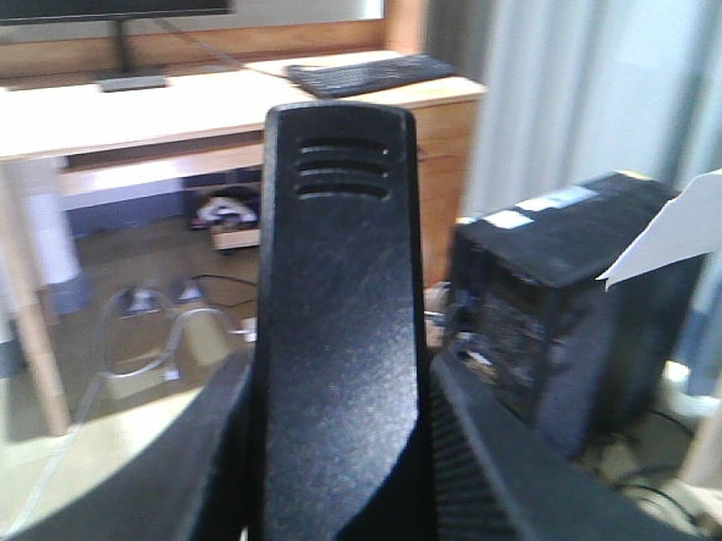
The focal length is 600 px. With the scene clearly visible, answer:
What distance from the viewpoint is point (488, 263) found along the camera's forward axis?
115.7 cm

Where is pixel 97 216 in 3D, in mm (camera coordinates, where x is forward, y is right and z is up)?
(2196, -980, 200)

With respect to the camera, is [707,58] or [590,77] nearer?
[707,58]

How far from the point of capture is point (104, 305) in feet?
6.18

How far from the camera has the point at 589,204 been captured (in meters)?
1.31

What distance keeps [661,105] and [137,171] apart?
4.076 ft

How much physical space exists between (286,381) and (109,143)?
45.58 inches

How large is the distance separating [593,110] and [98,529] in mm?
1831

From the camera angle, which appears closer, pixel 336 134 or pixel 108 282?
pixel 336 134

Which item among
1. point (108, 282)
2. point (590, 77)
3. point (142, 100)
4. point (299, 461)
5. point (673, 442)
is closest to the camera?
point (299, 461)

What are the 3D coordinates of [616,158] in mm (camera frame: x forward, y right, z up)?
(1665, 698, 310)

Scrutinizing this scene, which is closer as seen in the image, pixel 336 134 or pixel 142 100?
pixel 336 134

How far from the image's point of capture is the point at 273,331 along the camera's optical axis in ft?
0.36

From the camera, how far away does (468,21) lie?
204.6cm

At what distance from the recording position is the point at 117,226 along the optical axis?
2.26 meters

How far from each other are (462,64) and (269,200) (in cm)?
217.3

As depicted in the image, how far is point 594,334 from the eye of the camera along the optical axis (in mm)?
1199

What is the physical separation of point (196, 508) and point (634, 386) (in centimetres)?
152.8

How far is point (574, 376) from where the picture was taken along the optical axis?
48.65 inches

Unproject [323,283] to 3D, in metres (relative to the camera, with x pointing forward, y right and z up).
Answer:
(0.110, -0.007, -0.002)

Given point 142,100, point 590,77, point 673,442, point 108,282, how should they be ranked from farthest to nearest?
point 108,282 → point 590,77 → point 673,442 → point 142,100

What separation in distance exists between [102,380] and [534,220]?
1.18 m

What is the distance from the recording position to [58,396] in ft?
4.54
